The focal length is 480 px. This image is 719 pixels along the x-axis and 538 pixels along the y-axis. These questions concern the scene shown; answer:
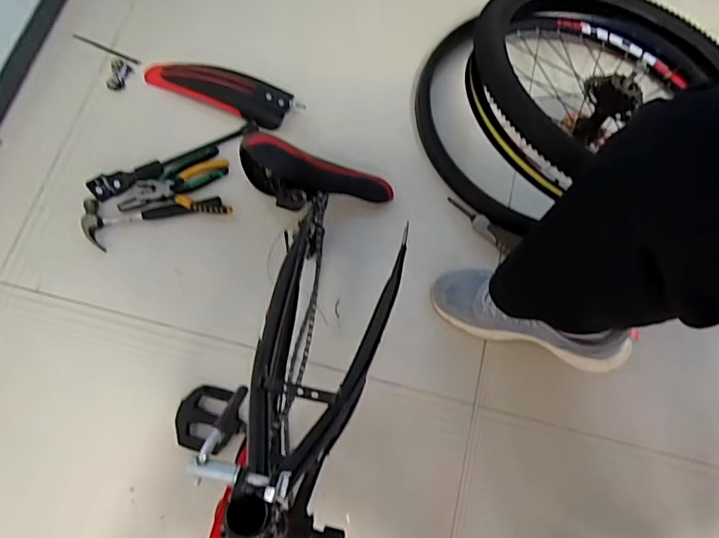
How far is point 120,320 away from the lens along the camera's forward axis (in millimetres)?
768

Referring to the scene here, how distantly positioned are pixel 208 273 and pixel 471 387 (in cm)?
45.5

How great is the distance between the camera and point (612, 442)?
716mm

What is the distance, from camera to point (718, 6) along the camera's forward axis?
0.923m

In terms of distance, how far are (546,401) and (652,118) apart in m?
0.522

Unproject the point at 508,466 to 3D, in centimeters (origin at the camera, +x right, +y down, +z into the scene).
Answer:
(22.2, 29.5, 72.1)

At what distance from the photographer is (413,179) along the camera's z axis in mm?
844

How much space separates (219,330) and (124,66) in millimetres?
524

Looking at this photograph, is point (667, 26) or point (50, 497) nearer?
point (50, 497)

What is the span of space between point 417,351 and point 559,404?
22.5 centimetres

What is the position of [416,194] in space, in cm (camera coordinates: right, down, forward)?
(9.8, -12.8, 82.9)

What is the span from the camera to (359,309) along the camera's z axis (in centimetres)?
78.0

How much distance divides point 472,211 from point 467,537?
1.631 feet

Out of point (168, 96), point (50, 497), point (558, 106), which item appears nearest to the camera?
point (50, 497)

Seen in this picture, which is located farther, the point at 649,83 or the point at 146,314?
the point at 649,83

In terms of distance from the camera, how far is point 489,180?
0.879 metres

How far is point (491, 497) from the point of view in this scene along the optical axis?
2.339 ft

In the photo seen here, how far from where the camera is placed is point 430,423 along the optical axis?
2.422 feet

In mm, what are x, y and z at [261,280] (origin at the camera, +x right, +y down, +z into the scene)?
(-157, 19, 775)

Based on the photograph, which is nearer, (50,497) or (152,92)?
(50,497)

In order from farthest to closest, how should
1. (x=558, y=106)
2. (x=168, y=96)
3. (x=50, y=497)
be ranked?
(x=168, y=96) → (x=558, y=106) → (x=50, y=497)

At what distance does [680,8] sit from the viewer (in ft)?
3.042

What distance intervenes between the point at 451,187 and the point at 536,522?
21.07 inches
